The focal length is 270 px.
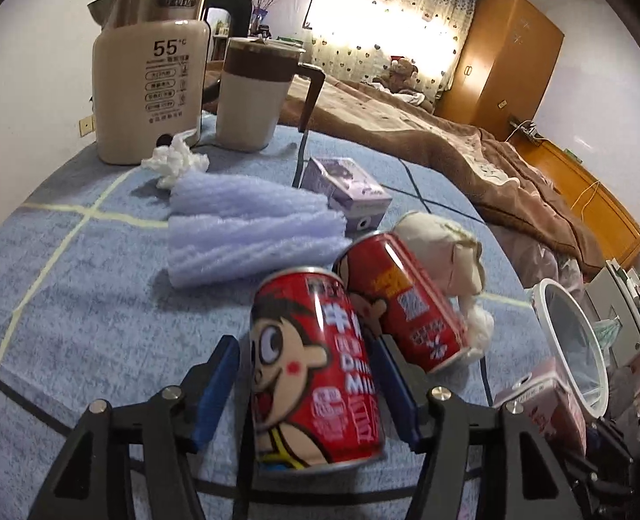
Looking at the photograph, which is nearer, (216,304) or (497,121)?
(216,304)

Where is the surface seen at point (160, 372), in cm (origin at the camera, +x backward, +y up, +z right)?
(-10.6, -5.5, -7.8)

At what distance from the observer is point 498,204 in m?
0.567

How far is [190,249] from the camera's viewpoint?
13.0 cm

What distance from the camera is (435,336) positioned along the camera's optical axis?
0.116m

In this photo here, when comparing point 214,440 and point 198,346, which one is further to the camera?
point 198,346

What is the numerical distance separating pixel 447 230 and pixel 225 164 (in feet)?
0.721

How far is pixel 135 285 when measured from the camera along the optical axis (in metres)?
0.133

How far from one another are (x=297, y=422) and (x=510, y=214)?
0.728 meters

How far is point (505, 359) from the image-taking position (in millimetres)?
175

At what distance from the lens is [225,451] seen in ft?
0.297

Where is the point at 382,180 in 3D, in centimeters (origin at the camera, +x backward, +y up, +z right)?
(-32.9, 10.2, 8.1)

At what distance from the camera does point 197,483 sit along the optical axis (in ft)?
0.248

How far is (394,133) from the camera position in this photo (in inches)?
23.12

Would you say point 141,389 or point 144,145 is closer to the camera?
point 141,389

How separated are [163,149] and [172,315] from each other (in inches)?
5.74

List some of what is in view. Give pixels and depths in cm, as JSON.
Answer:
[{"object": "kettle", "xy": [147, 88], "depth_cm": 18.0}, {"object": "lilac foam sheet", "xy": [248, 232], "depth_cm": 14.6}, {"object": "jug", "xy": [252, 101], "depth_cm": 25.1}, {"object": "beige crumpled bag", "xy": [440, 249], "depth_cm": 15.8}, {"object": "crumpled tissue", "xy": [176, 162], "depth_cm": 18.6}, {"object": "red milk can", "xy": [313, 372], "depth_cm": 8.6}]

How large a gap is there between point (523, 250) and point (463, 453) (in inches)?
30.60
